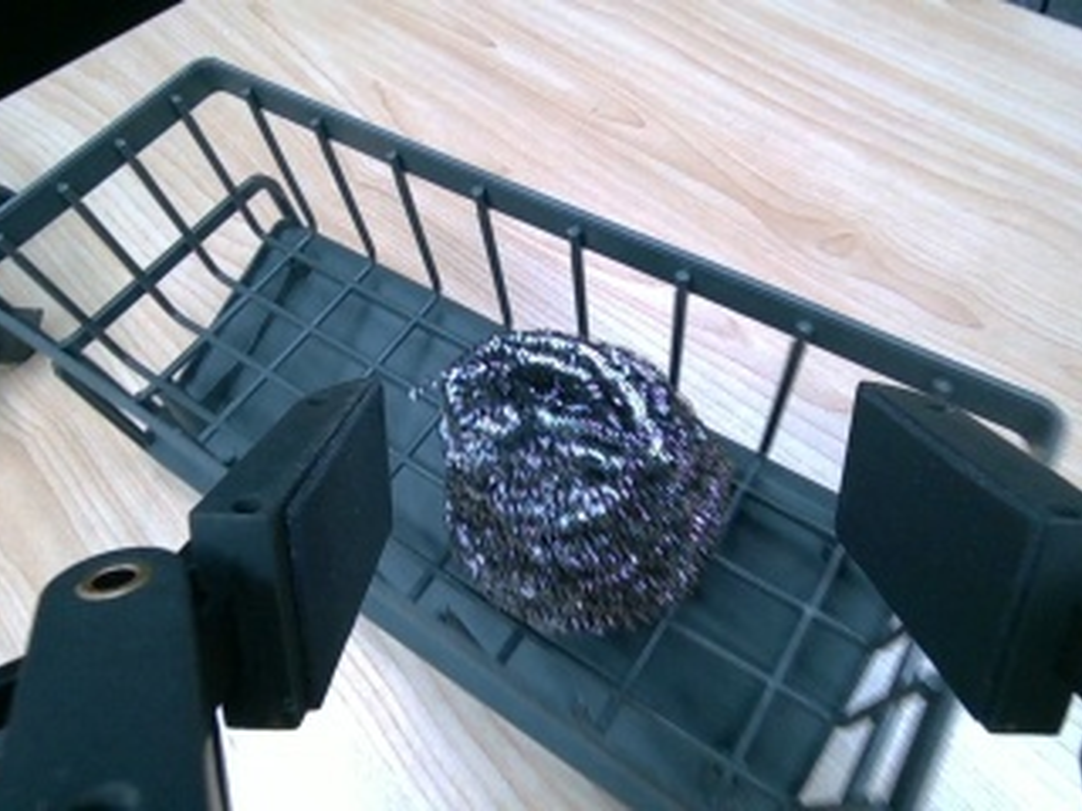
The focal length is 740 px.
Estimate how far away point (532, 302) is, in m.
0.279
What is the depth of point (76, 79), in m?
0.383
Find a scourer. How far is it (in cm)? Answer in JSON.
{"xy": [586, 474], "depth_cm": 13.2}
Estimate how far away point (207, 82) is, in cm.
20.9
